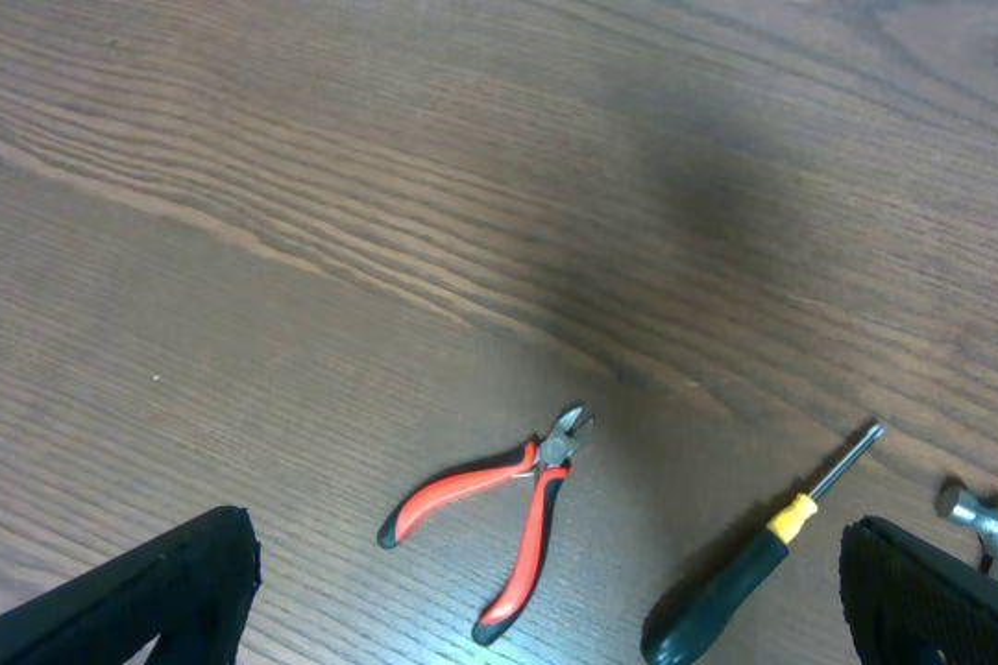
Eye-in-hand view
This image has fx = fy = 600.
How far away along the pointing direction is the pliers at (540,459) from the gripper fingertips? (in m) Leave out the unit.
0.154
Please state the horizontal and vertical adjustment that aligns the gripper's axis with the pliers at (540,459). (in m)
left: 0.005, down: 0.103
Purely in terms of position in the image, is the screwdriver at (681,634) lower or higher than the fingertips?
lower
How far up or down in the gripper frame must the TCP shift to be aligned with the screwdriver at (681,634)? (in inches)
down: 6.0
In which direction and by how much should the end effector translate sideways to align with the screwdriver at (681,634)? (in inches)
right: 2.2
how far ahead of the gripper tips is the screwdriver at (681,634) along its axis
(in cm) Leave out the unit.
10.0
